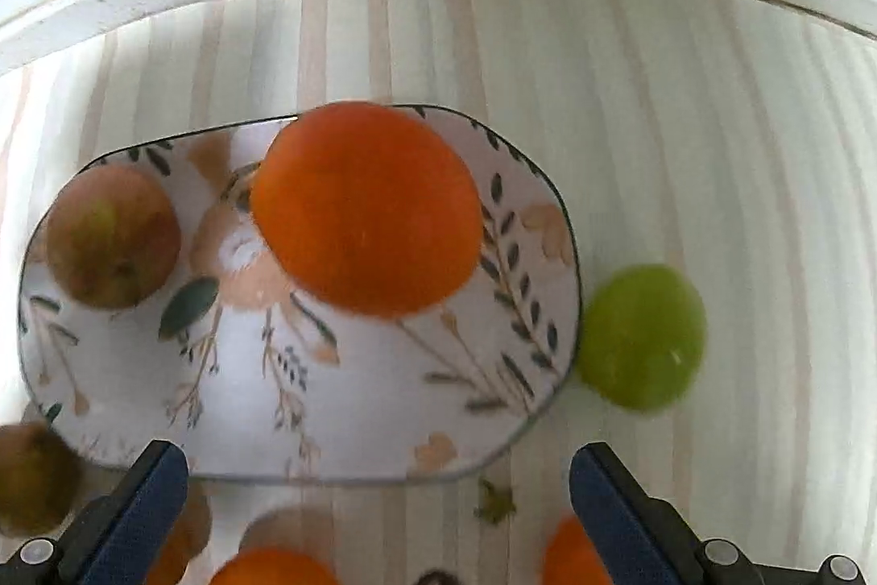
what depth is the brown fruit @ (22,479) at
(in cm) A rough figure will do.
Its depth is about 19 cm.
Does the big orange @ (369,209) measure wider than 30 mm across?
yes
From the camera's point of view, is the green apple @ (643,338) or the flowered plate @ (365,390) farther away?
The flowered plate is further.
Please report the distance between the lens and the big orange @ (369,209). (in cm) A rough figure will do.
Roughly 15 cm from the viewpoint.
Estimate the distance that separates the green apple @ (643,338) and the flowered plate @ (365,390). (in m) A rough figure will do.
Close to 0.12 m.
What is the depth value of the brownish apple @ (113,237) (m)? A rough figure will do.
Maybe 0.18 m.
